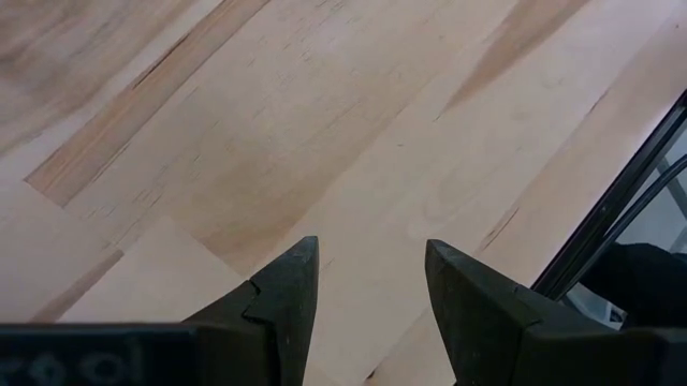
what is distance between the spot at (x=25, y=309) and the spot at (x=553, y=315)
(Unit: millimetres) 177 millimetres.
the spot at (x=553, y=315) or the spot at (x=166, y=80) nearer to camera The spot at (x=553, y=315).
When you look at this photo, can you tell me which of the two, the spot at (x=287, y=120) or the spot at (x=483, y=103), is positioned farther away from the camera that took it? The spot at (x=483, y=103).
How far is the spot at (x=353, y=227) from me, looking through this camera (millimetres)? 172 millimetres.
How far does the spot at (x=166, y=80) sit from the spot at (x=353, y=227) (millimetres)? 103 millimetres.
